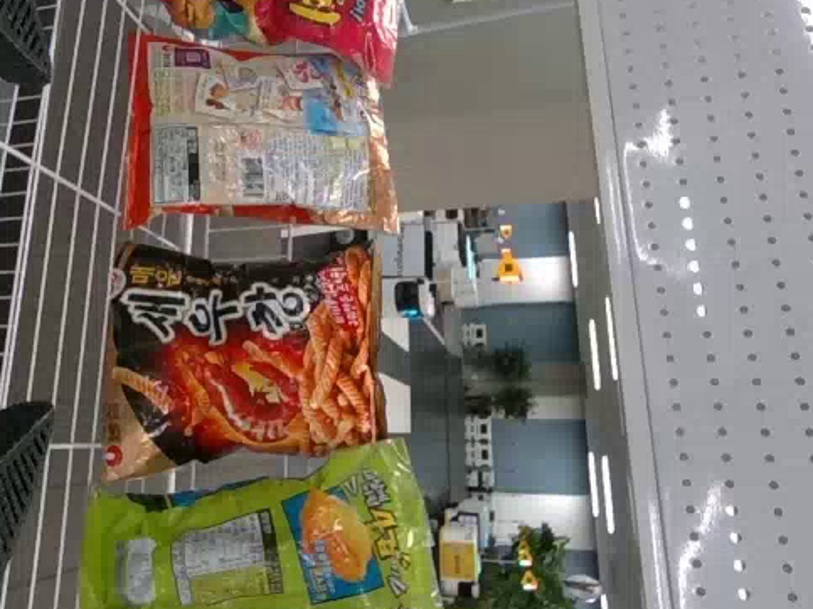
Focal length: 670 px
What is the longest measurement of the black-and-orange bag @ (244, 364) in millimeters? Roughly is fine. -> 189 mm
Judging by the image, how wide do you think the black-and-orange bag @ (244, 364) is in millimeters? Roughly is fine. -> 132 mm
